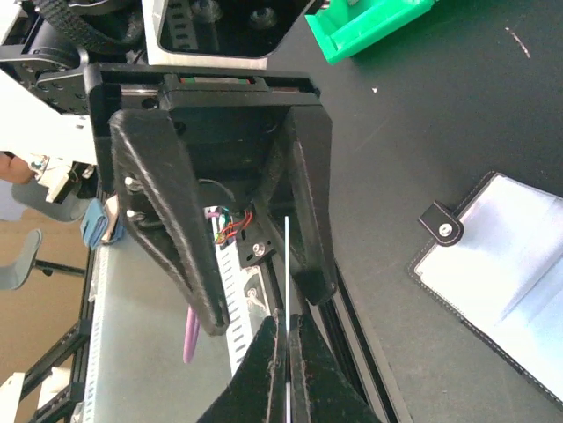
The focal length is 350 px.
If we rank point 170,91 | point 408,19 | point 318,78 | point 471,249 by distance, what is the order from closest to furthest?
1. point 170,91
2. point 471,249
3. point 408,19
4. point 318,78

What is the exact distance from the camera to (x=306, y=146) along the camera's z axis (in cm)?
13.9

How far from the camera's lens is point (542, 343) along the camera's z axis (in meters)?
0.197

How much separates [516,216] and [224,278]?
311 mm

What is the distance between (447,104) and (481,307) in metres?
0.176

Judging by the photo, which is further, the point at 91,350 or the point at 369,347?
the point at 91,350

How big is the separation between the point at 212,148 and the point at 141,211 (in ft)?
0.137

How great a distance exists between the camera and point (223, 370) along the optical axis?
380 millimetres

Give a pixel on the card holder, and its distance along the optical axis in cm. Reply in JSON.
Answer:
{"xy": [506, 256], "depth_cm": 22.7}

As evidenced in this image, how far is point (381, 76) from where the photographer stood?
370 mm

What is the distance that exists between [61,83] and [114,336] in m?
0.508

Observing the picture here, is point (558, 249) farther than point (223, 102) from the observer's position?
Yes

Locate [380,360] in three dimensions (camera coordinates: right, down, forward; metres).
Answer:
(0.080, 0.115, 0.267)

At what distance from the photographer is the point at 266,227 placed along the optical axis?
7.03 inches

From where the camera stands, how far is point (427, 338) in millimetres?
249

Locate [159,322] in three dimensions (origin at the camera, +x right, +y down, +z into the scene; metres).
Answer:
(-0.175, 0.162, 0.509)

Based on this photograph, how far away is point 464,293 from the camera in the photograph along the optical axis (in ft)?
0.778

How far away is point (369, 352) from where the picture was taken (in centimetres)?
27.6
